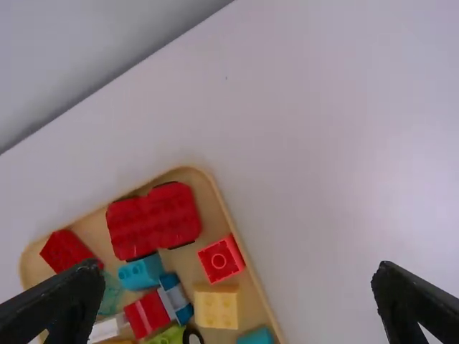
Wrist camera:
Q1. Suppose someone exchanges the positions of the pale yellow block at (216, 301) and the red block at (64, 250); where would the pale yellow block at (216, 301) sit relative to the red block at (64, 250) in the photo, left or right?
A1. left

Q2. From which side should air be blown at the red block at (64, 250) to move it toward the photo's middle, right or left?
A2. left

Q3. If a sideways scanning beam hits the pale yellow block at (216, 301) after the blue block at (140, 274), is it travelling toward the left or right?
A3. right

